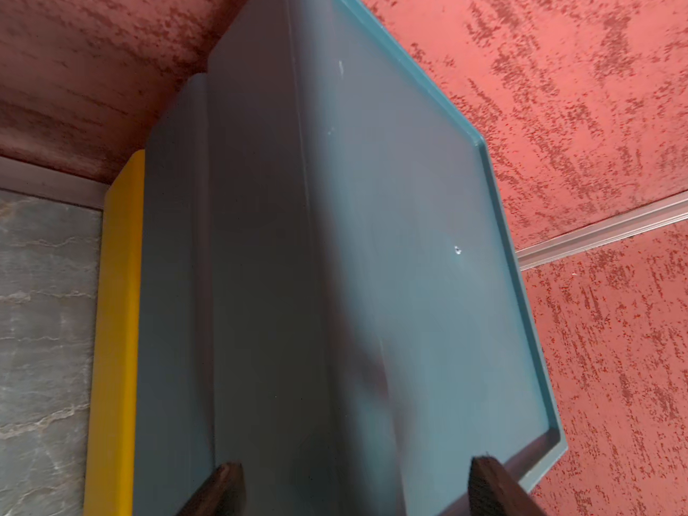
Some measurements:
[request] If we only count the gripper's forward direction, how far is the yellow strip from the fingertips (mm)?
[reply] 96 millimeters
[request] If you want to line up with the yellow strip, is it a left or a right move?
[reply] left
